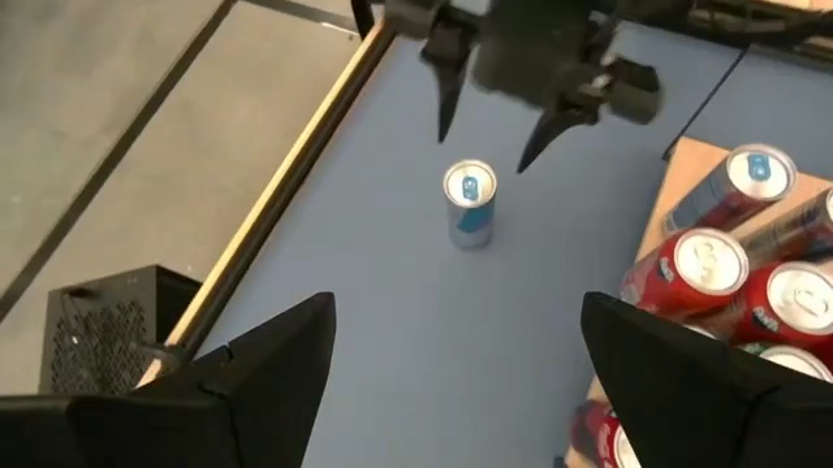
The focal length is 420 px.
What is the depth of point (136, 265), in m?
1.457
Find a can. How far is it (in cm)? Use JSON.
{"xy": [750, 181], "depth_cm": 33.8}
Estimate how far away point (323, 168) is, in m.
0.598
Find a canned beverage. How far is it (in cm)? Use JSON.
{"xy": [470, 181], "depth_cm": 42.0}
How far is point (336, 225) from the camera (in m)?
0.565
